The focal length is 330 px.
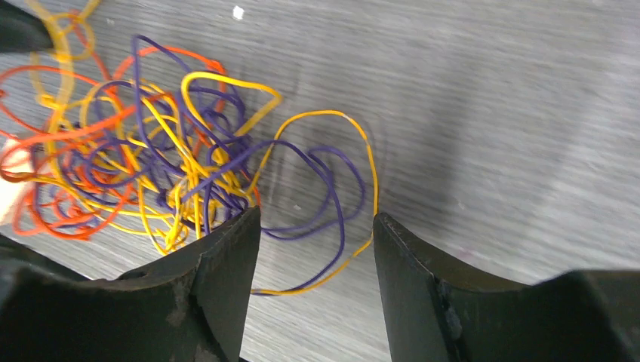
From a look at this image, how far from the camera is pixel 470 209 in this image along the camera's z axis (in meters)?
0.139

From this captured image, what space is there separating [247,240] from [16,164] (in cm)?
18.9

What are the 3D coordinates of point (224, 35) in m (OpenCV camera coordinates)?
(-0.047, -0.072, 0.158)

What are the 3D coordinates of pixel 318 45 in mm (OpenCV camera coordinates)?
(-2, -61, 145)

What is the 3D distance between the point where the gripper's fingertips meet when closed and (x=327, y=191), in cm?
1.6

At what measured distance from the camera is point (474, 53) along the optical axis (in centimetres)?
12.6

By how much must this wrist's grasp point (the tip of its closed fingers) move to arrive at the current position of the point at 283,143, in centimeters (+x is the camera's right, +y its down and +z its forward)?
(-1.5, -3.5, 0.8)

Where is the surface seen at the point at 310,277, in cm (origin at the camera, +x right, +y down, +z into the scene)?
(-0.6, 5.0, 17.1)

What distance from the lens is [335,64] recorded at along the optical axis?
14.4 cm

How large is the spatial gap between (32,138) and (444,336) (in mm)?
244

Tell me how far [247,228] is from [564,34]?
0.135 metres

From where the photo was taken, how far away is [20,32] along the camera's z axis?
13.2 centimetres

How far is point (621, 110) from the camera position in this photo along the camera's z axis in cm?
11.5

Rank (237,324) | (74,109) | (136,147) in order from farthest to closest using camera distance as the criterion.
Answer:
(74,109), (136,147), (237,324)

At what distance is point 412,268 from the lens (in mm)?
86

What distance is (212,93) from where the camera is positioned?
15.7 cm

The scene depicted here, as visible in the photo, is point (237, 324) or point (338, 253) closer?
point (237, 324)

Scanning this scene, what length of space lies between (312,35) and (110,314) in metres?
0.131

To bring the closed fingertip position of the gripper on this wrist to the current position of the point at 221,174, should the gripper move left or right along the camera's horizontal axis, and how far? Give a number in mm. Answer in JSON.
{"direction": "left", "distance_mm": 42}

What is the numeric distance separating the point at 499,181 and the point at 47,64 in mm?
263

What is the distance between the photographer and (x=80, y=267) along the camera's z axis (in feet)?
0.759

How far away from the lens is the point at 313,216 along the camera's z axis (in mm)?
163

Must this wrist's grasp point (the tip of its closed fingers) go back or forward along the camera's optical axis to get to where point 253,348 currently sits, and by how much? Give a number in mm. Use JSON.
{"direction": "forward", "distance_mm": 45}

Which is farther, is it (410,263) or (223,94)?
(223,94)

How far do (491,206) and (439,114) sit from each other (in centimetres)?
4.4

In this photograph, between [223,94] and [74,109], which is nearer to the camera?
[223,94]

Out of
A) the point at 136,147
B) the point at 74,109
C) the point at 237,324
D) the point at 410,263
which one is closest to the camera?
the point at 410,263
